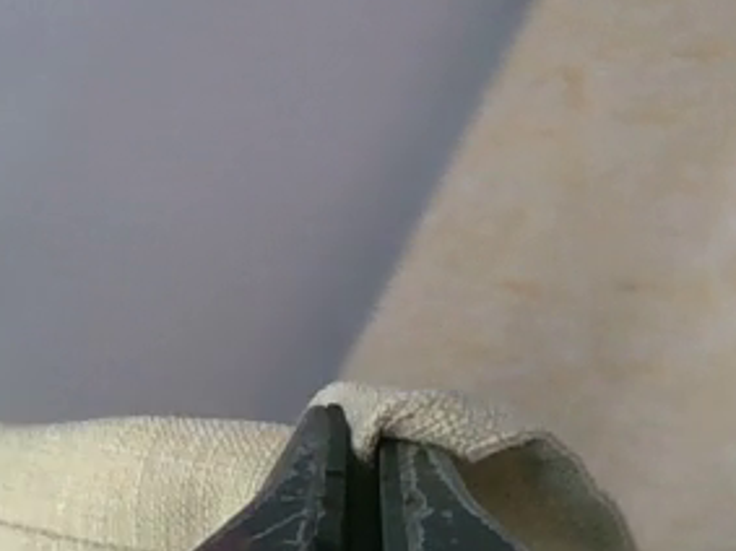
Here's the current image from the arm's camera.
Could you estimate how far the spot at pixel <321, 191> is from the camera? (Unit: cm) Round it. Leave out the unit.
93
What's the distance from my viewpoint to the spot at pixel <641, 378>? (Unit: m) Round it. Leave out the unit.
0.65
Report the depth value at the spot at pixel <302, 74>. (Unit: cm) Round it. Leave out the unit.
90
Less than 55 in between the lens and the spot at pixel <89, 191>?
yes
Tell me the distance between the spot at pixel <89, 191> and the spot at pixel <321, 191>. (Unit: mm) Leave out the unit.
195
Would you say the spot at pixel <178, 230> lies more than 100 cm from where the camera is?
no
